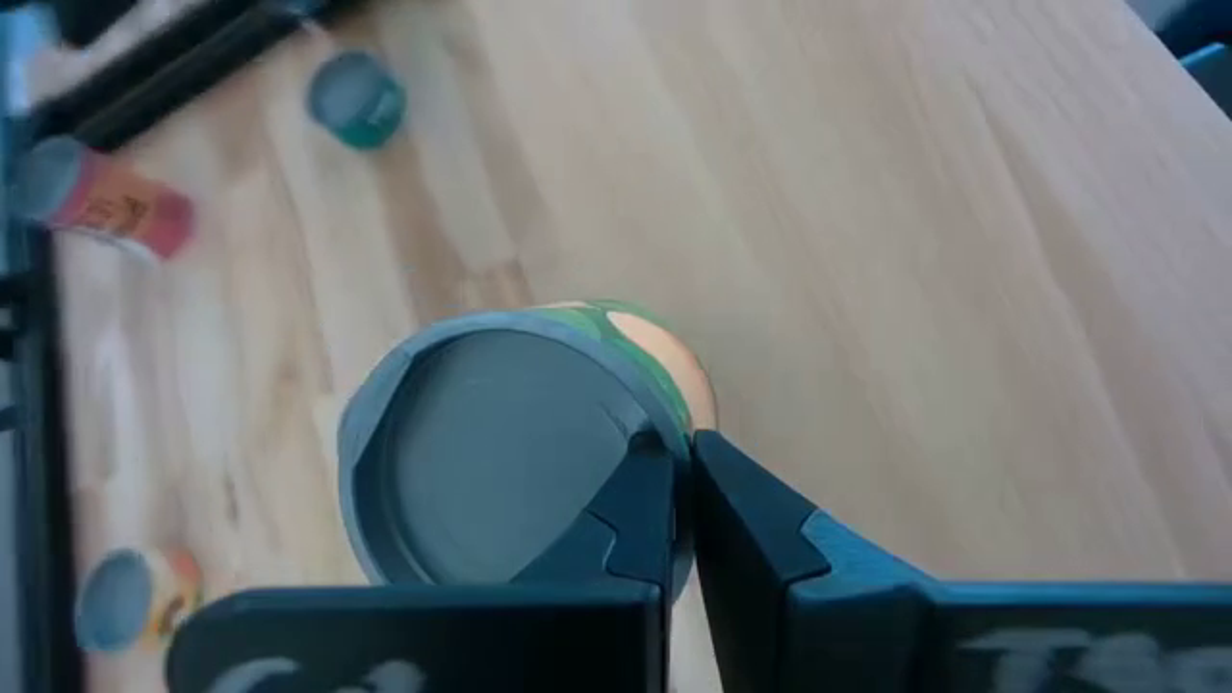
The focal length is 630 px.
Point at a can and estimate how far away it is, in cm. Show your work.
Location: (79, 191)
Opposite edges: (93, 236), (117, 163)
Span in pixels = √((117 − 93)² + (236 − 163)²) = 77 px
Physical span ≈ 5.7 cm
Distance = focal length × physical span ÷ span in pixels = 630 × 5.7 ÷ 77 = 46.6 cm
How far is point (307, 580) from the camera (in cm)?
40.4
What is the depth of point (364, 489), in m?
0.118
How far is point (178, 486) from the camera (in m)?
0.451
